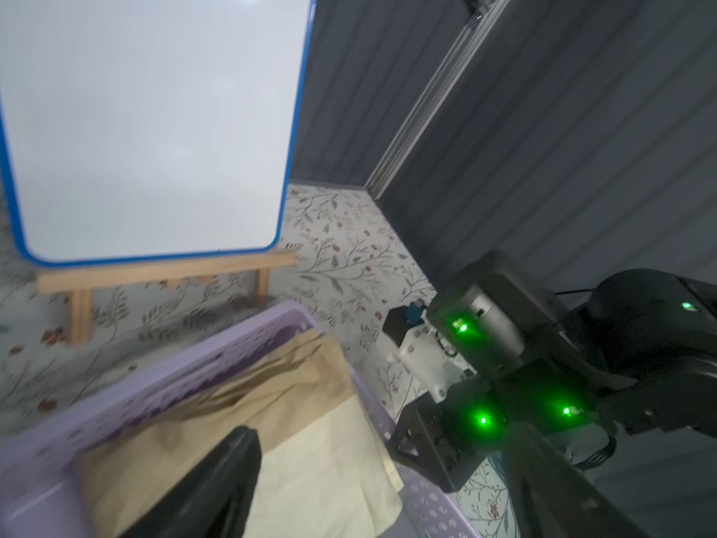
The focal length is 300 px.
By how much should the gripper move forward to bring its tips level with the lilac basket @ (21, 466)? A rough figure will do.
50 millimetres
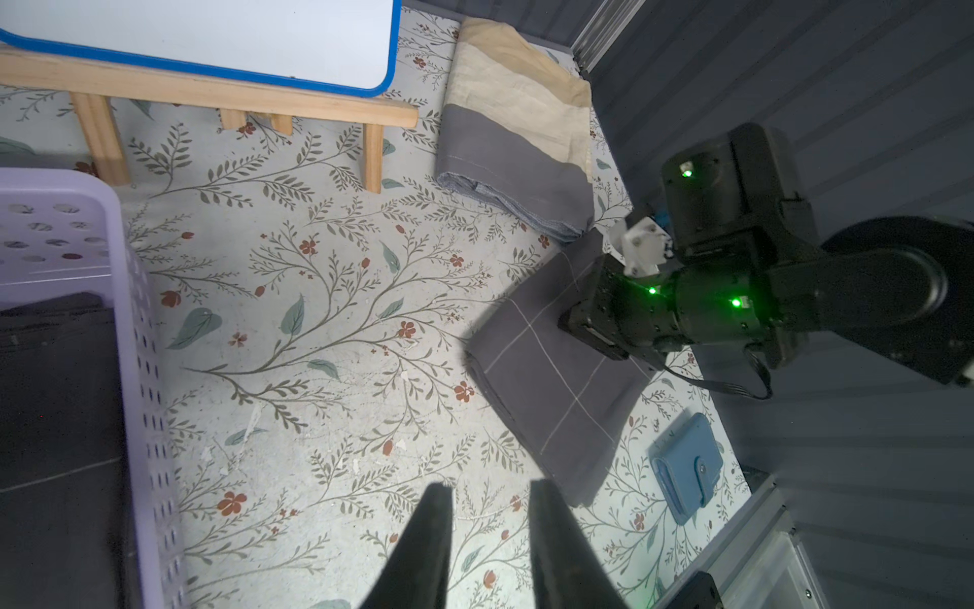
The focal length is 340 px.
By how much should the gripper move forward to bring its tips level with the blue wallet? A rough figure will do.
211 millimetres
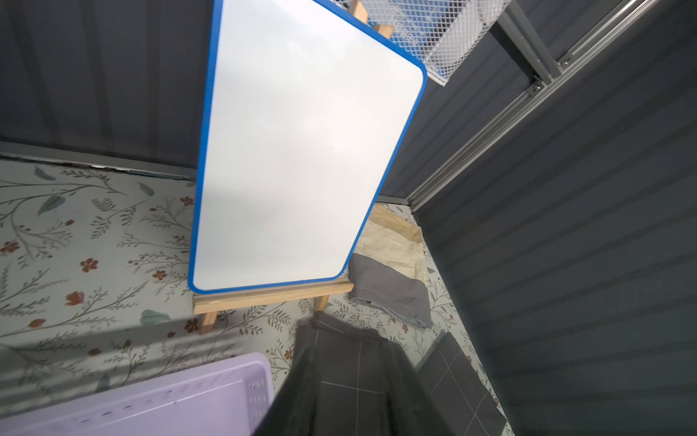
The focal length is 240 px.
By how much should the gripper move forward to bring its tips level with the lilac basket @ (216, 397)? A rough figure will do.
116 millimetres
